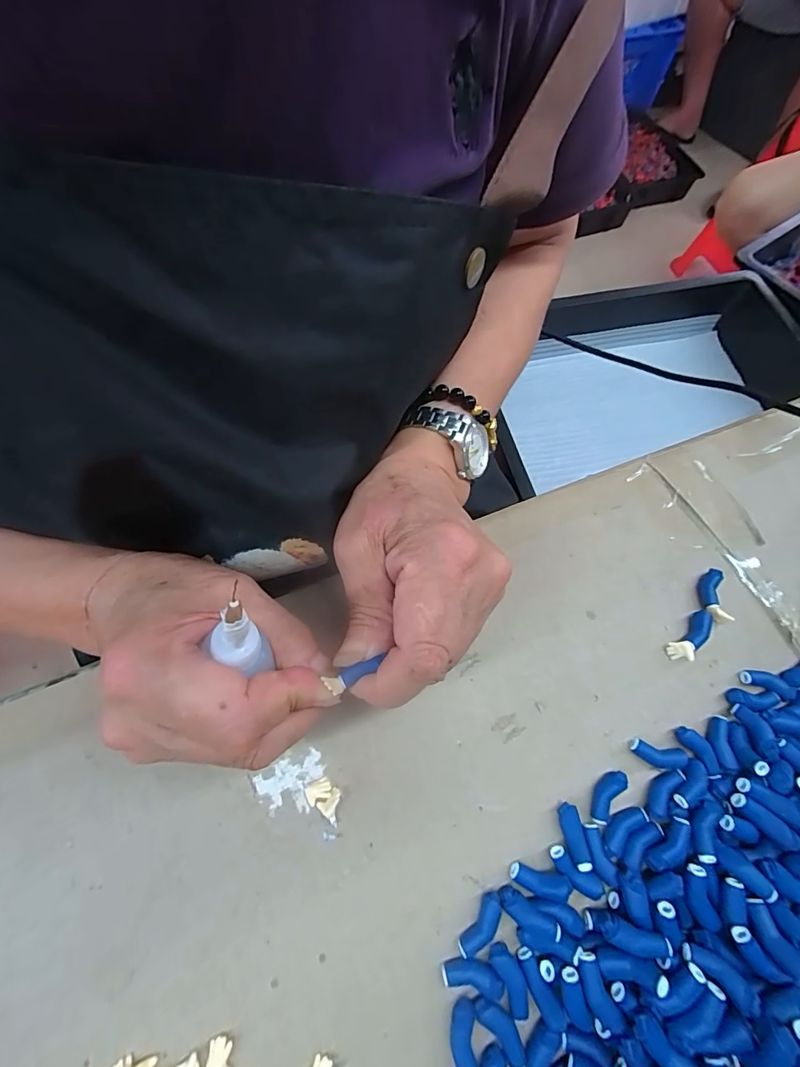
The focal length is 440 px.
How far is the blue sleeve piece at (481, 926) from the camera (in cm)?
18.2
